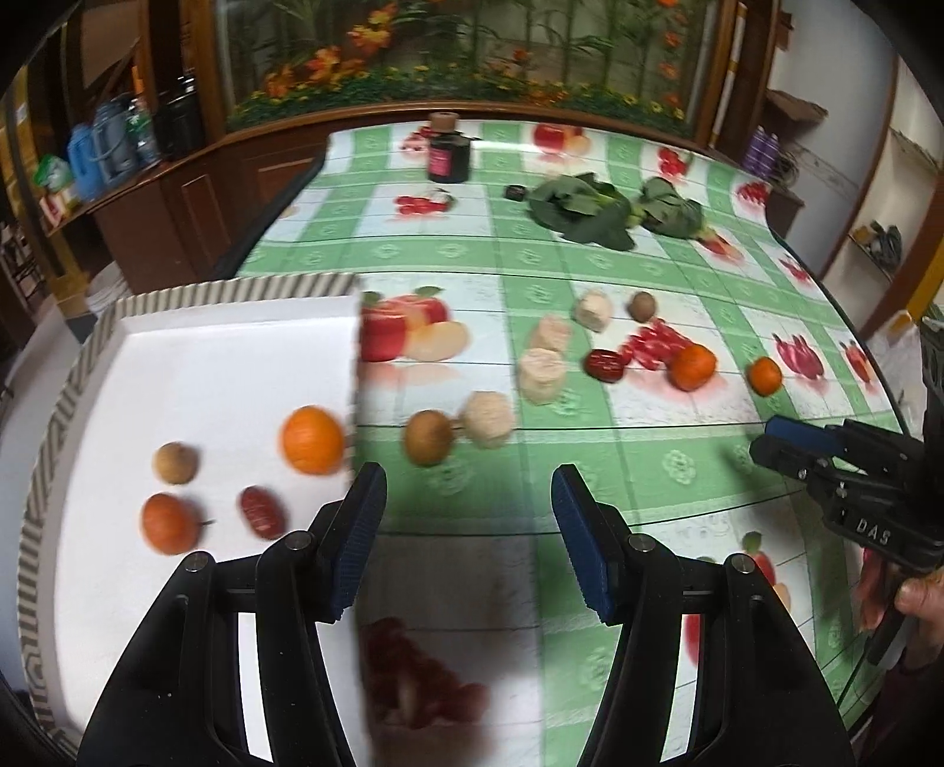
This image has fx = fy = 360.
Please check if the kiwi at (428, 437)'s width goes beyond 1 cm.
yes
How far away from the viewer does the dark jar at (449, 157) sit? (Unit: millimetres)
approximately 378 mm
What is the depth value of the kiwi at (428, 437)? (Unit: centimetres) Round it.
approximately 17 cm
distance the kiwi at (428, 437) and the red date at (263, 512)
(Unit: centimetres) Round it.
approximately 9 cm
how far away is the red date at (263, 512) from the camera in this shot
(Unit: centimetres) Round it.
approximately 14 cm
